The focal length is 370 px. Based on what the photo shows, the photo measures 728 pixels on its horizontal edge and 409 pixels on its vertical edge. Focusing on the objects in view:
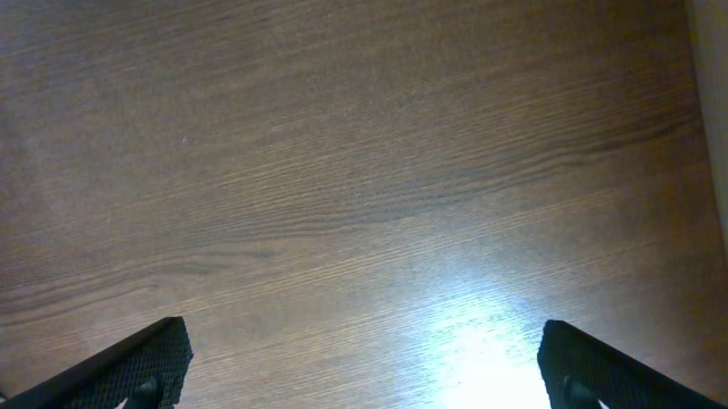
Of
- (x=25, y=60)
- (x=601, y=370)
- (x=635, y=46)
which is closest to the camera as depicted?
(x=601, y=370)

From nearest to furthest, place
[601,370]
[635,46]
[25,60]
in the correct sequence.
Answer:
1. [601,370]
2. [25,60]
3. [635,46]

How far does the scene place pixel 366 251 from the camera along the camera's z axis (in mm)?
307

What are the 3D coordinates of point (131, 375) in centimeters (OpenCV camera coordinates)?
(-4.6, 3.4, 7.3)

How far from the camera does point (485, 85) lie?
0.297m

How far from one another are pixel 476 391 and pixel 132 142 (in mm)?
357

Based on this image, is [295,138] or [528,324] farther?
[528,324]

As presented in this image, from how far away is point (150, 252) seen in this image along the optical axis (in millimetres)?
299

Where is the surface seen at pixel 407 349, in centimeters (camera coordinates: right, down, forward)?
(4.1, 12.7, 31.8)

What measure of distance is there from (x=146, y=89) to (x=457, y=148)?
0.821 feet

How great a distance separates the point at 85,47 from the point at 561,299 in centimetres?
43.8

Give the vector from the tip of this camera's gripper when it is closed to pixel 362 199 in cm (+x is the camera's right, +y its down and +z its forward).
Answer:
(0.1, -3.8, 20.7)

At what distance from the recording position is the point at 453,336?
319mm

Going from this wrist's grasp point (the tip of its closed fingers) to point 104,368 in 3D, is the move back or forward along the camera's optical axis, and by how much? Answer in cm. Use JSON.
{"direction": "back", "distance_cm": 2.8}

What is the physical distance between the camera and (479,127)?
0.986 ft

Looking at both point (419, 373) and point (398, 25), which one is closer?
point (398, 25)

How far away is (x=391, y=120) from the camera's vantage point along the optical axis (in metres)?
0.296

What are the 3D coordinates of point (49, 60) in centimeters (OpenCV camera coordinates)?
(-23.7, -10.9, 27.9)

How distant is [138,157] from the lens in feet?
0.952

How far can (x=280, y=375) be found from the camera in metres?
0.316

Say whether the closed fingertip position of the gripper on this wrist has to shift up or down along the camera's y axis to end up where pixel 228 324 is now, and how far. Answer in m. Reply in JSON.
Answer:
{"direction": "down", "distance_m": 0.067}

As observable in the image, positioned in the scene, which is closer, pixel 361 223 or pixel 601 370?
pixel 601 370

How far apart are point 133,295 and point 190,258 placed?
5.8 centimetres

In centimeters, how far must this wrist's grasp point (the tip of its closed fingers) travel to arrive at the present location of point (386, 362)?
24.8

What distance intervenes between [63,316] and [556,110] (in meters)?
0.442

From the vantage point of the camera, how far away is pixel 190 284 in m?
0.304

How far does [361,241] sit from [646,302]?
263 millimetres
